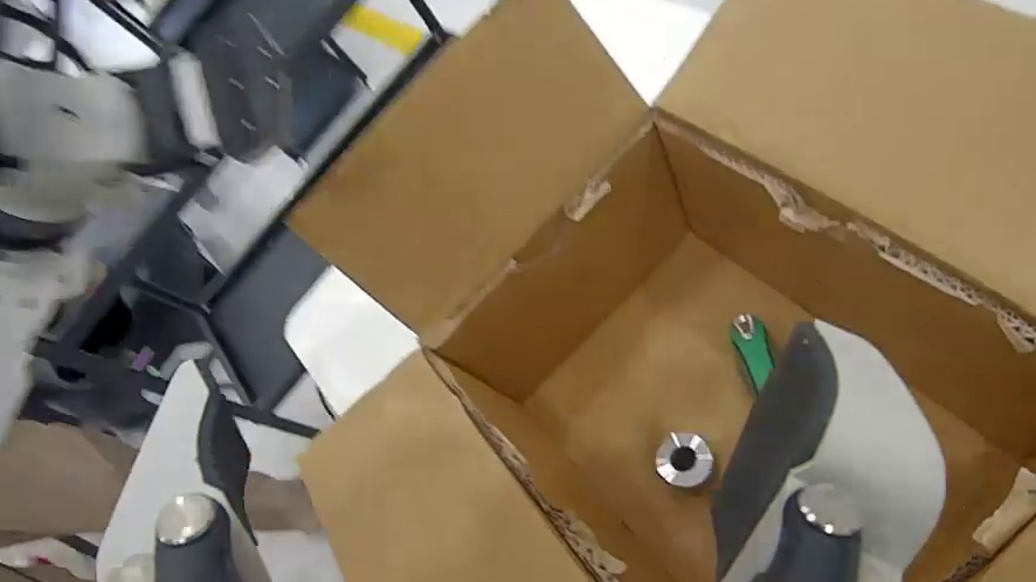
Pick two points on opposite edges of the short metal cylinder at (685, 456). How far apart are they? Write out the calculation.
Physical size ≈ 3.8 cm
Endpoints: (681, 489), (689, 432)
Apparent size = √((689 - 681)² + (489 - 432)²) = 58 px
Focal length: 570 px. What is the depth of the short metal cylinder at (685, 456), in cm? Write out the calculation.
Depth = focal length · physical size / apparent size = 570 · 3.8 / 58 = 37.3 cm
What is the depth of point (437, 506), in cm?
32.8
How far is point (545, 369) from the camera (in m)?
0.499
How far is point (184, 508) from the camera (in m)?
0.078
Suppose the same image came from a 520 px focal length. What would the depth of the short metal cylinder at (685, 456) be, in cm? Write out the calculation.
Depth = focal length · physical size / apparent size = 520 · 3.8 / 58 = 34.1 cm
